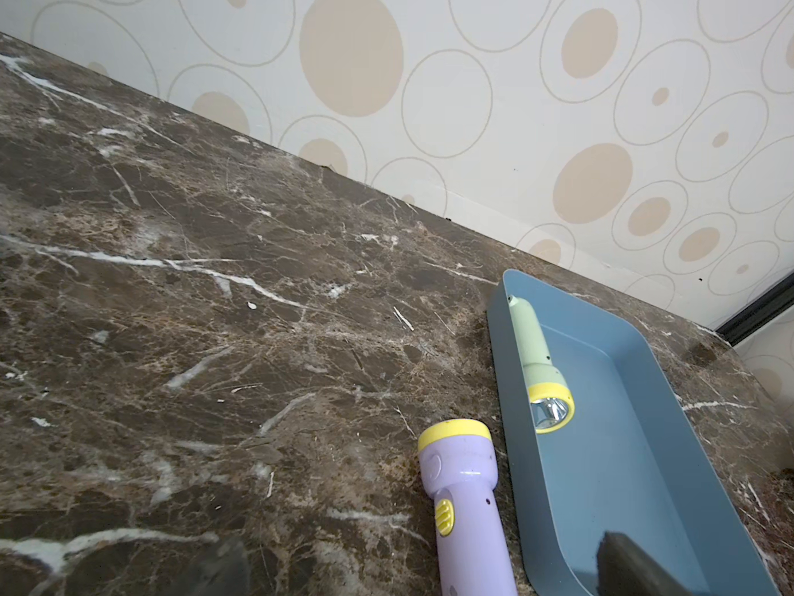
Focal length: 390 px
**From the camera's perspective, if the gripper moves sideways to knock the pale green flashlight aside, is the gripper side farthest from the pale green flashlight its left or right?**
left

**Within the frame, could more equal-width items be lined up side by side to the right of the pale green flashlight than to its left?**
no

